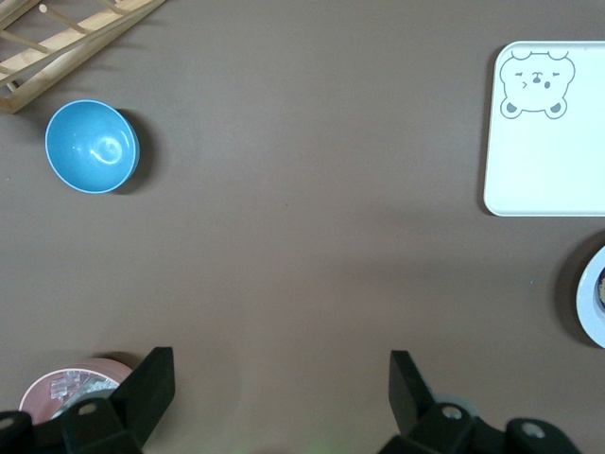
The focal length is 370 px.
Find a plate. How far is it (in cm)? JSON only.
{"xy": [544, 169], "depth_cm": 59.0}
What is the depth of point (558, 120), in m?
0.58
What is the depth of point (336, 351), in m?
0.64
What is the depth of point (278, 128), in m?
0.58
